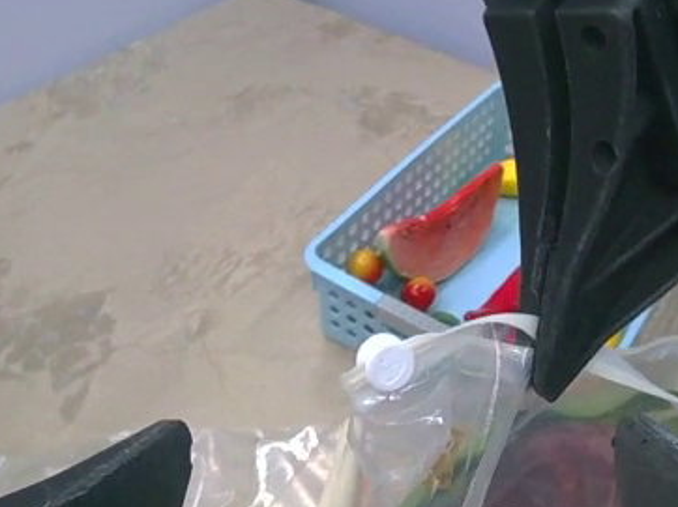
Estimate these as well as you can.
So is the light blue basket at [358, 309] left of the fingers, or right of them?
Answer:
left
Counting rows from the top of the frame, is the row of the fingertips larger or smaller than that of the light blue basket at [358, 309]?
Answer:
larger
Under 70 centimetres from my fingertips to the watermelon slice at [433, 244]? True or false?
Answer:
true
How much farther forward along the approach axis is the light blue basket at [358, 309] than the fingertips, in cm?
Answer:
24.4 centimetres
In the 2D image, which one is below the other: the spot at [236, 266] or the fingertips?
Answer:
the fingertips
